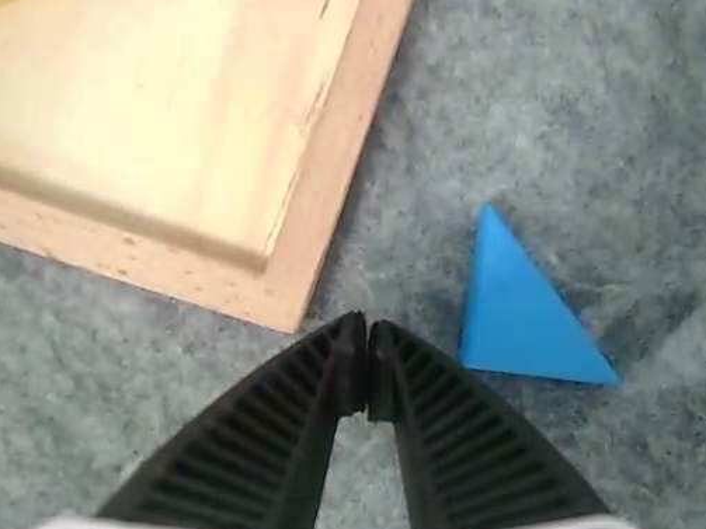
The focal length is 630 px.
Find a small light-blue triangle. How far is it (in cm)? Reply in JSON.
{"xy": [521, 330], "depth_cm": 13.2}
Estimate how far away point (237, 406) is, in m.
0.099
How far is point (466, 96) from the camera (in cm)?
13.8
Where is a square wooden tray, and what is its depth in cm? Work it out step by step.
Position in the image: (163, 112)
Endpoints: (13, 3), (371, 118)
Size in pixels = √((371 - 13)² + (118 - 3)²) = 376 px
Actual size ≈ 7.5 cm
Depth = focal length · actual size / size in pixels = 630 · 7.5 / 376 = 12.6 cm
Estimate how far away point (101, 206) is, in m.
0.127
